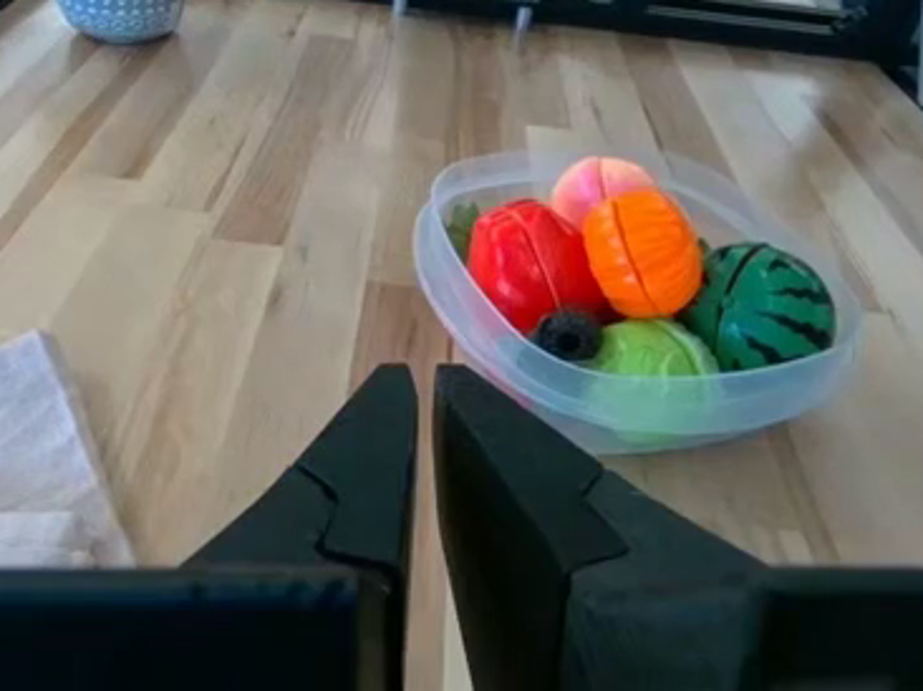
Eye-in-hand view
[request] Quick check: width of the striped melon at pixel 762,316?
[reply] I'd say 56 mm.
